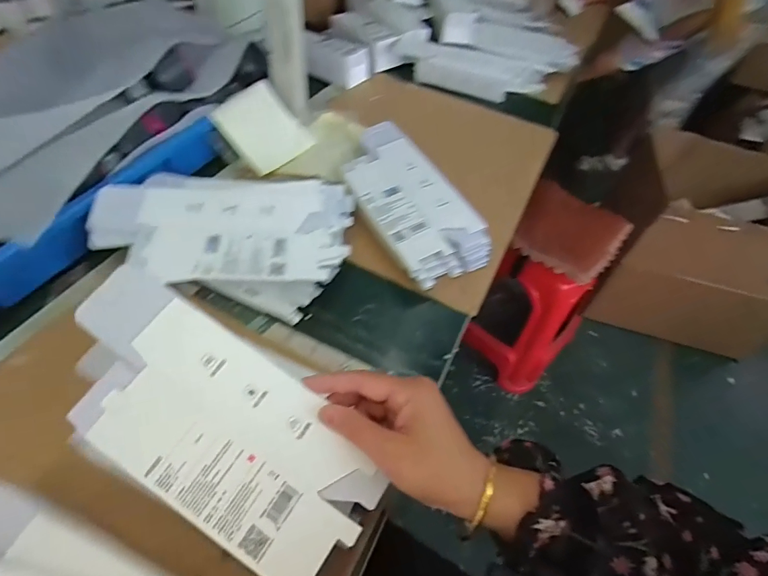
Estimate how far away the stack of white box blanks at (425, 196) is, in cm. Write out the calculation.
Endpoints: (363, 130), (476, 270)
Physical span ≈ 25.9 cm
Span in the image = √((476 - 363)² + (270 - 130)²) = 180 px
Focal length ≈ 430 px
Distance = focal length × physical span / span in the image = 430 × 25.9 / 180 = 61.9 cm
